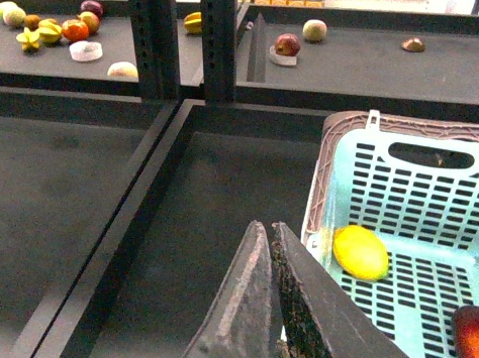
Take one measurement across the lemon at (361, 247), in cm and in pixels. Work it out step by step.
Real size ~ 6.9 cm
Opposite edges: (361, 226), (361, 278)
Size in the image = 278 - 226 = 52 px
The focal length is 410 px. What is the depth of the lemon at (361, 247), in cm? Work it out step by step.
Distance from the camera = focal length * real size / size in the image = 410 * 6.9 / 52 = 54.4 cm
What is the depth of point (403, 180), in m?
0.549
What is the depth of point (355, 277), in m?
0.550
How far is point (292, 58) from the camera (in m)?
1.232
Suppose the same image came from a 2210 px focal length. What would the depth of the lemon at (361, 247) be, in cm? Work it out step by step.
Distance from the camera = focal length * real size / size in the image = 2210 * 6.9 / 52 = 293.2 cm
